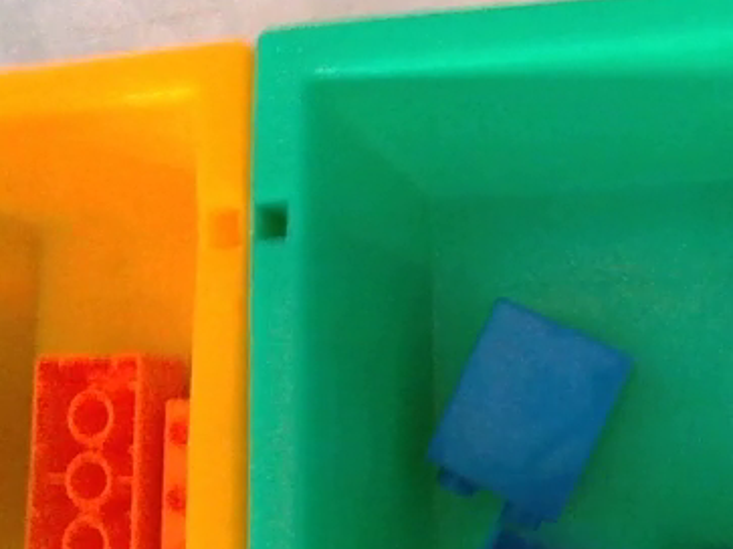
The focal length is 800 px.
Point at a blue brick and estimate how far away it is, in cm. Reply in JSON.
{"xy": [526, 414], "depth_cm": 16.7}
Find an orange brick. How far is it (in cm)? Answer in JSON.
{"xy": [99, 404], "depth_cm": 20.2}
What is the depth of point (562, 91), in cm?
13.8
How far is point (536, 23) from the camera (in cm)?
12.7
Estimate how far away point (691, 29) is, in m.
0.122
